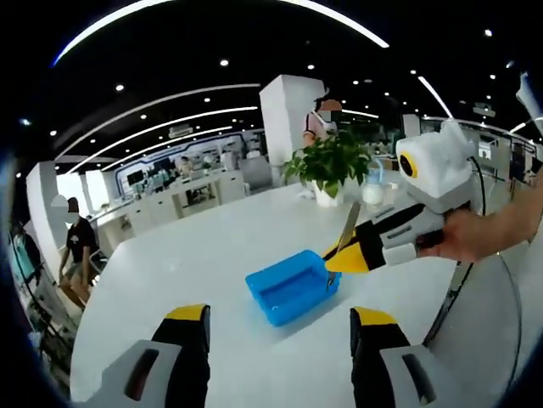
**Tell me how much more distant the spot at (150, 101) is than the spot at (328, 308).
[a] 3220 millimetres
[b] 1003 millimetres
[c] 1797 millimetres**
[c]

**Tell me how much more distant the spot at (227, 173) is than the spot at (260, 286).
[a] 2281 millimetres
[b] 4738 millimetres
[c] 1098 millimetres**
[a]

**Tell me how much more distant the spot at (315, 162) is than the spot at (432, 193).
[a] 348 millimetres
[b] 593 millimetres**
[b]

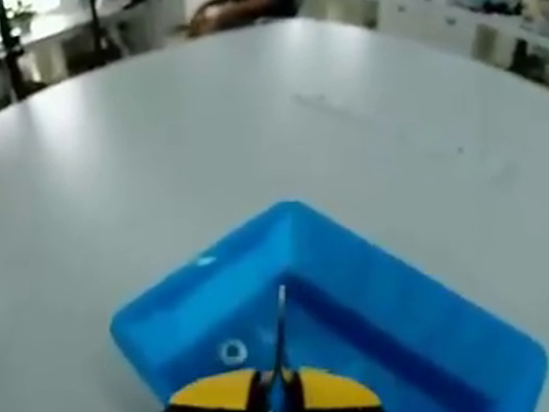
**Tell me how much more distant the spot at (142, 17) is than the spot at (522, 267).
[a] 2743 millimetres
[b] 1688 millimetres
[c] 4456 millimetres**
[b]

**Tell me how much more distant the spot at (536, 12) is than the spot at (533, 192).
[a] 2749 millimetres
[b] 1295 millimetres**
[a]

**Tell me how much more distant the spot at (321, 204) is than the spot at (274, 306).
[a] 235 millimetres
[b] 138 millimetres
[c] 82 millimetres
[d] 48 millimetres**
[c]

